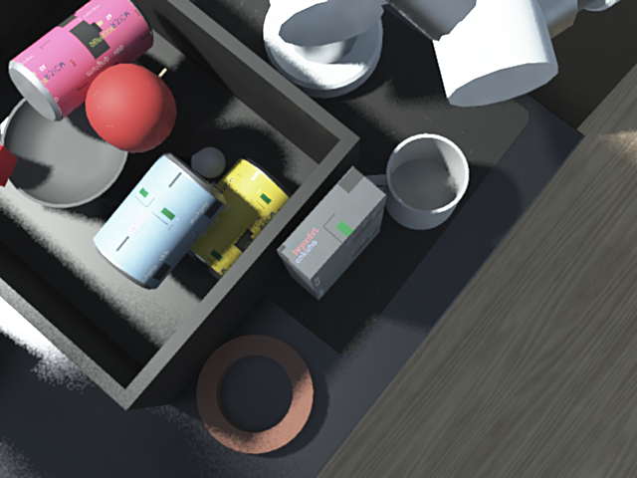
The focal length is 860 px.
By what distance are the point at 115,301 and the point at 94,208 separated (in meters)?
0.101

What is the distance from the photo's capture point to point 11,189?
91.6 centimetres

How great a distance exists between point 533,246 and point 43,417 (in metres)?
1.216

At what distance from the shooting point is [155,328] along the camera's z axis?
0.887 metres

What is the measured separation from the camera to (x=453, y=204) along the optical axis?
2.664 ft

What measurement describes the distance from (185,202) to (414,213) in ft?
0.709

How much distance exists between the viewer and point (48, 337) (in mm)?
722

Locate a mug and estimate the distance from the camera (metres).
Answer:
(423, 181), 0.901 metres

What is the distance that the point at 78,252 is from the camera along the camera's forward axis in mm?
903

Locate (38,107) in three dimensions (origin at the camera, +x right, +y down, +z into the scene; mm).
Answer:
(-256, -120, 789)

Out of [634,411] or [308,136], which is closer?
[308,136]

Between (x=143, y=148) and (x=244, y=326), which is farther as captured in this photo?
(x=244, y=326)

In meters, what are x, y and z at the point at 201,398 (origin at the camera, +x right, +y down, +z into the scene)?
(-0.116, 0.158, 0.854)

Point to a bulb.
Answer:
(206, 162)

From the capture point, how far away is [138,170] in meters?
0.915

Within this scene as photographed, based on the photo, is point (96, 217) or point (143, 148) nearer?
point (143, 148)

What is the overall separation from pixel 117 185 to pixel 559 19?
0.472 metres

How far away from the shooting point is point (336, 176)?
77.6 centimetres

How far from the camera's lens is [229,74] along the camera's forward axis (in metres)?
0.845
